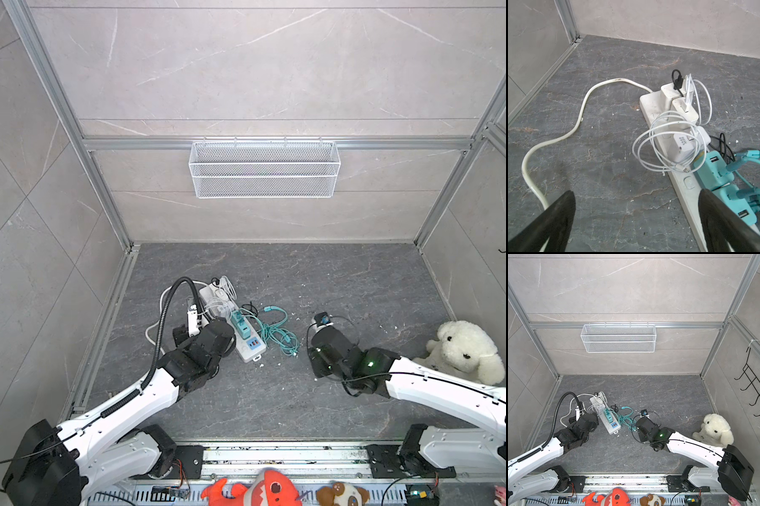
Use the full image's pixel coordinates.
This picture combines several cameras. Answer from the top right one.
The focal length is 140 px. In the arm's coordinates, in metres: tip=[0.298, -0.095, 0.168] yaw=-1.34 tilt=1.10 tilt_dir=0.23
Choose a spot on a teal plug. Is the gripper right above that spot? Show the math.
Teal plug: pixel (713, 168)
Spot straight below the gripper: (636, 217)
Offset right in the image ≈ 0.100 m
Offset up in the image ≈ 0.044 m
Image right, in the arm's axes = (cos(yaw), sin(yaw)) = (cos(-1.34), sin(-1.34)) = (0.229, -0.973)
Image up, in the arm's axes = (-sin(yaw), cos(yaw)) = (0.973, 0.229)
Move = offset right * image right + offset up * image up = 0.100 * (0.229, -0.973) + 0.044 * (0.973, 0.229) = (0.066, -0.087) m
Target = tip + move = (0.298, -0.095) + (0.066, -0.087) = (0.364, -0.182) m
Length of the move = sqrt(0.066^2 + (-0.087)^2) = 0.109 m
Lined up (within 0.02 m)? 0.109 >= 0.02, so no
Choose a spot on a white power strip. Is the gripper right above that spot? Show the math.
White power strip: pixel (687, 191)
Spot straight below the gripper: (636, 217)
Offset right in the image ≈ 0.076 m
Offset up in the image ≈ 0.028 m
Image right, in the arm's axes = (cos(yaw), sin(yaw)) = (cos(-1.34), sin(-1.34)) = (0.229, -0.973)
Image up, in the arm's axes = (-sin(yaw), cos(yaw)) = (0.973, 0.229)
Move = offset right * image right + offset up * image up = 0.076 * (0.229, -0.973) + 0.028 * (0.973, 0.229) = (0.045, -0.068) m
Target = tip + move = (0.298, -0.095) + (0.045, -0.068) = (0.343, -0.163) m
Length of the move = sqrt(0.045^2 + (-0.068)^2) = 0.082 m
Lined up (within 0.02 m)? 0.082 >= 0.02, so no
